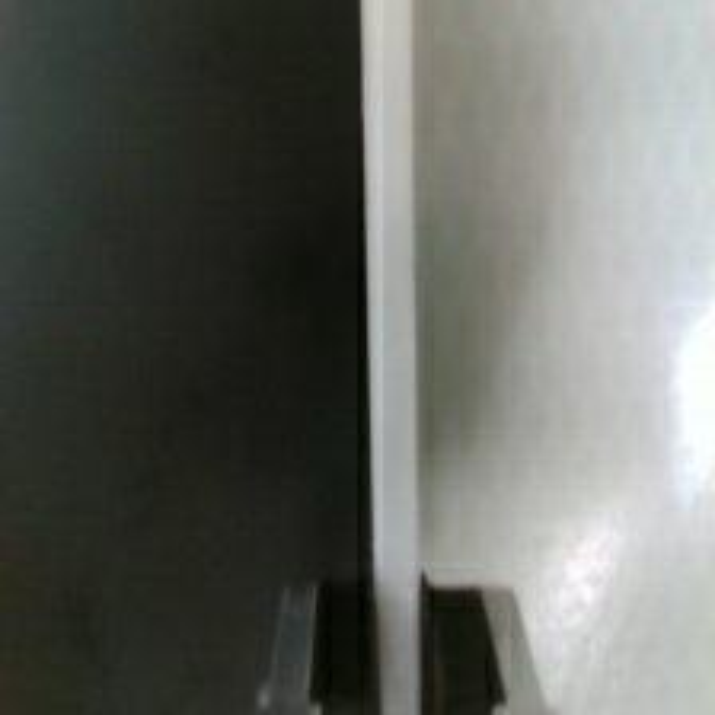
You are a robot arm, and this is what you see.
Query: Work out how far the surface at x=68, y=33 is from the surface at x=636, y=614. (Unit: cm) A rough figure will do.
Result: Just about 16 cm.
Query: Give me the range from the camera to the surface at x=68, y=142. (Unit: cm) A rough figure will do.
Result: It's roughly 11 cm from the lens.
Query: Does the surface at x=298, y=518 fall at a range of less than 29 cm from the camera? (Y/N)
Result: Y.
